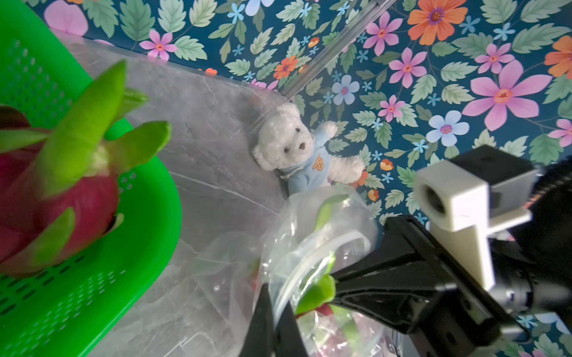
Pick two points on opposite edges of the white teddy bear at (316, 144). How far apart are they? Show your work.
Physical span ≈ 18.3 cm
Edges: (285, 178), (335, 125)
Span in the image = √((335 − 285)² + (178 − 125)²) = 73 px
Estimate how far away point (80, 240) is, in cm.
13.0
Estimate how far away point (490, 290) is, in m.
0.136
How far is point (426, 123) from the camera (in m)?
0.569
